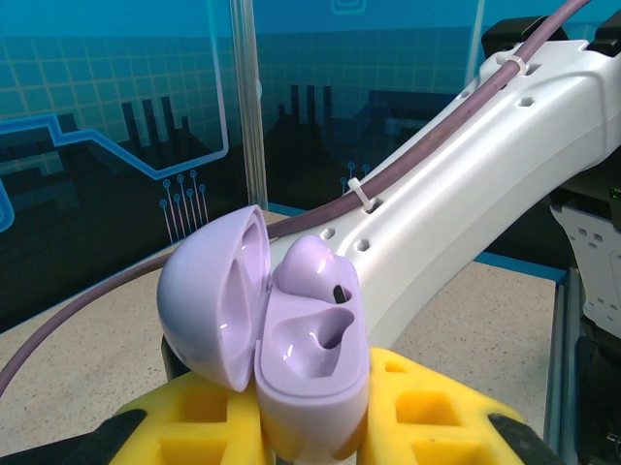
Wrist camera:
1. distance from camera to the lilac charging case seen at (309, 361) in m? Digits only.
0.068
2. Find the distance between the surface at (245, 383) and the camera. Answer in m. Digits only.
0.064
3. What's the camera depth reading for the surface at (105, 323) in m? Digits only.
0.582
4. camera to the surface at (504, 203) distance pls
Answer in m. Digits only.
0.162
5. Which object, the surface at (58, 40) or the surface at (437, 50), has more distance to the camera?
surface at (437, 50)
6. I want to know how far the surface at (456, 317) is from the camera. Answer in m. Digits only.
0.577
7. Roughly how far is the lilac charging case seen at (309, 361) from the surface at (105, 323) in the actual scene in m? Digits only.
0.617
